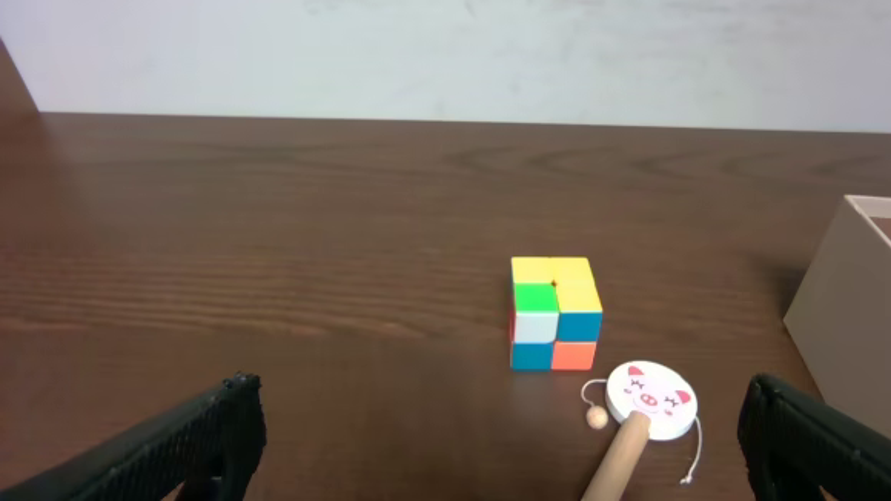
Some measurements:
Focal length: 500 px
In image space, the end effector points at the wooden stick located at <618, 460> after moving down.
Horizontally, the multicoloured cube located at <553, 312> is offset from the gripper to the right.
The axial distance from the jaws to the wooden stick located at <618, 460> is 10.0 centimeters.
For the fingertips to be even with the multicoloured cube located at <553, 312>, the arm must advance 15.9 centimeters.
